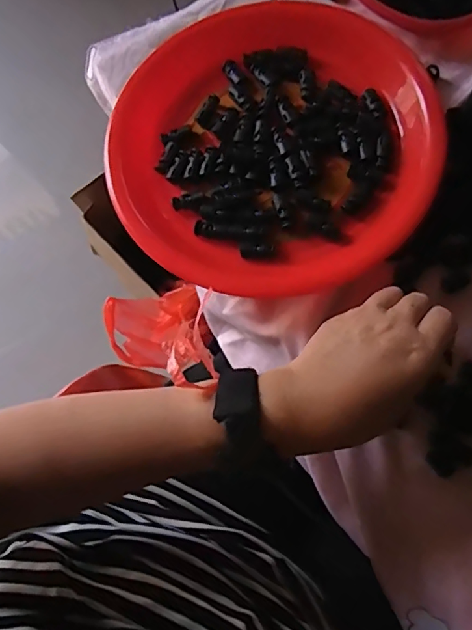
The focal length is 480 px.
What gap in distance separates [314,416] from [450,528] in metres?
0.157

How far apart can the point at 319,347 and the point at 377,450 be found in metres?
0.107

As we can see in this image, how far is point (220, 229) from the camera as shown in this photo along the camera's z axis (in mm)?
382

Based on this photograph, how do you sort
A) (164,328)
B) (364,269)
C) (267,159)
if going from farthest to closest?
(164,328) > (267,159) > (364,269)

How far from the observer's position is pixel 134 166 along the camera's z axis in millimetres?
402

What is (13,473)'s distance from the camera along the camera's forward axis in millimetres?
277

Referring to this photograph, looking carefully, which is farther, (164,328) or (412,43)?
(164,328)

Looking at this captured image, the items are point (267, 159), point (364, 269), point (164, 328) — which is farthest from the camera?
point (164, 328)

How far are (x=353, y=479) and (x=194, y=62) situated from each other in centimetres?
36.6

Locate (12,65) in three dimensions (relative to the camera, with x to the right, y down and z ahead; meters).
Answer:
(-0.620, -0.696, 1.447)

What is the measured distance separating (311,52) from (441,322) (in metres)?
0.262

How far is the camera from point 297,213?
0.374 metres

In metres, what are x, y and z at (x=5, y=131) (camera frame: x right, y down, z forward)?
(-0.757, -0.605, 1.712)

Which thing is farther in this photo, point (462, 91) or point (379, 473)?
point (462, 91)

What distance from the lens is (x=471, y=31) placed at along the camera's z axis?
413mm

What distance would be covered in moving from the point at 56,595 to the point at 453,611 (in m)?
0.271

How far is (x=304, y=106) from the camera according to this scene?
397mm

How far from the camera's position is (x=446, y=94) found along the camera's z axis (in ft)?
1.355

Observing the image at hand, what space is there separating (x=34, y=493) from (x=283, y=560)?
20.2cm

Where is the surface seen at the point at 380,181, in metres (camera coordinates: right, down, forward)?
(0.114, -0.104, 0.374)

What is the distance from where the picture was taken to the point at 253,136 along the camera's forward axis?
15.49 inches

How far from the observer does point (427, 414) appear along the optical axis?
1.161ft

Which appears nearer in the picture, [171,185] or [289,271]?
[289,271]
